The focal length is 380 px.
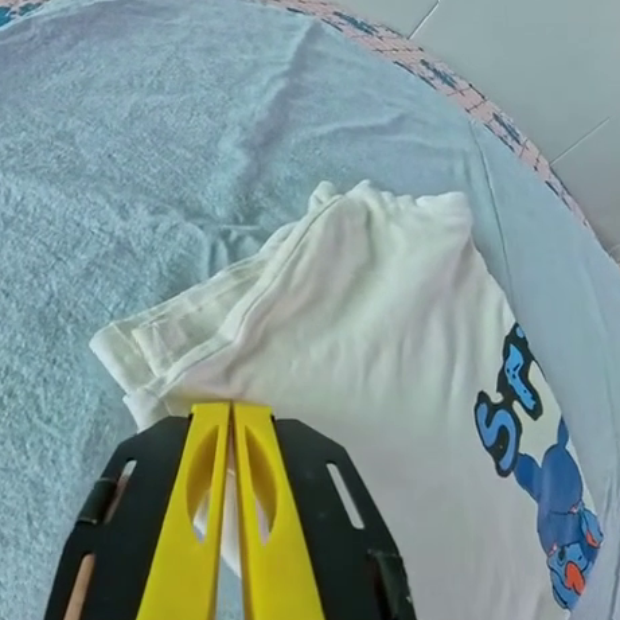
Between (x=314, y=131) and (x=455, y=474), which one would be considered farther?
(x=314, y=131)

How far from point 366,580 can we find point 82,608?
0.184 ft

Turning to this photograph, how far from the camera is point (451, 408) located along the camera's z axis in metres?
0.250

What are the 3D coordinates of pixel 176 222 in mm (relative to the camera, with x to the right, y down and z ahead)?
(-75, -54, 216)

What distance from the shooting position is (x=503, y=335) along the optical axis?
31.6cm

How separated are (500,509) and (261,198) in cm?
27.9

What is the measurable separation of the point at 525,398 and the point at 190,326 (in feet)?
0.908

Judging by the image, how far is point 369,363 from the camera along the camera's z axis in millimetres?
229

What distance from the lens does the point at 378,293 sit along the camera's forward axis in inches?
10.18

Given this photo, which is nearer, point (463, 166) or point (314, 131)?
point (314, 131)

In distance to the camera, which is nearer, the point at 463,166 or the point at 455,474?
the point at 455,474

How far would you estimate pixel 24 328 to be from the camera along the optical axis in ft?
0.497

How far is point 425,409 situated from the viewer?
0.780ft

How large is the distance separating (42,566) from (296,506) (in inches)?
5.00

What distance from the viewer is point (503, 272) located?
15.33 inches

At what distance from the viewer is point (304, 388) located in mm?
199

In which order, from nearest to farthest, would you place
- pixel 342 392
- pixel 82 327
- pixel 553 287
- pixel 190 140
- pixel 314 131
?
1. pixel 82 327
2. pixel 342 392
3. pixel 190 140
4. pixel 314 131
5. pixel 553 287

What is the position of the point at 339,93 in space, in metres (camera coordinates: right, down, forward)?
(0.043, -0.250, 0.417)

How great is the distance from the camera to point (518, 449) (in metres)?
0.272

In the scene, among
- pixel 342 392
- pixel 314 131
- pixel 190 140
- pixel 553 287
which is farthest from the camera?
pixel 553 287

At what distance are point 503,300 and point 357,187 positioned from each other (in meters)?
0.161

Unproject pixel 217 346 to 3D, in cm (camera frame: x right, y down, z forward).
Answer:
(-4.5, 1.7, 18.1)

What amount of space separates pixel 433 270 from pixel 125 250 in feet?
0.671
